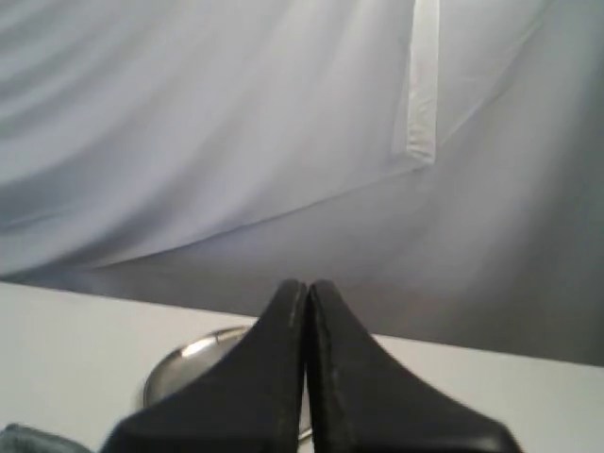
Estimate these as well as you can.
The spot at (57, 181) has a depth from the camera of 129.6 centimeters.
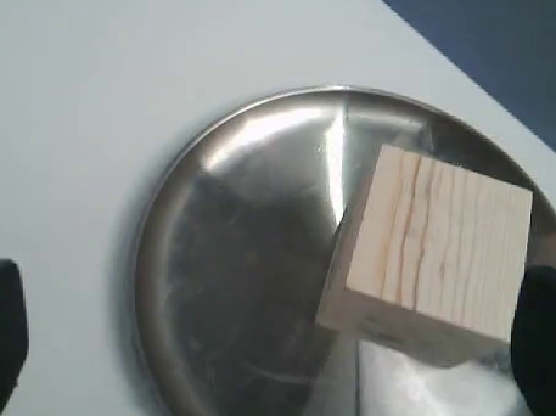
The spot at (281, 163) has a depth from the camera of 37.5 centimeters.
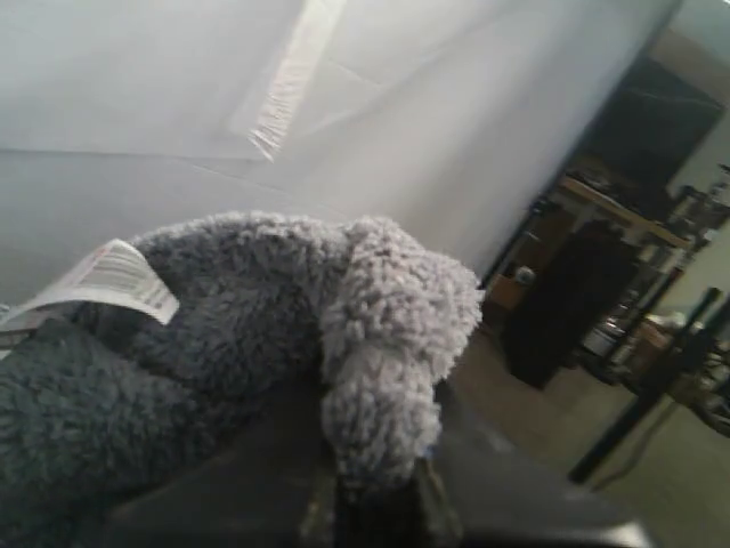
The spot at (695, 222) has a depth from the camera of 392.3 centimeters.
